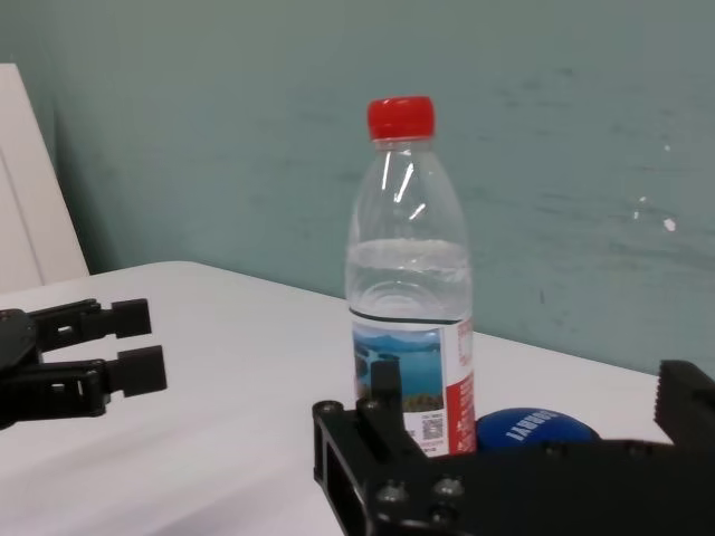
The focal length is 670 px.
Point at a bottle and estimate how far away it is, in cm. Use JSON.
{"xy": [408, 273], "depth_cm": 31.2}
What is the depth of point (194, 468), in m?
0.45
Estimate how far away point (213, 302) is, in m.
0.81
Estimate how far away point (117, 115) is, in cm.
109.8
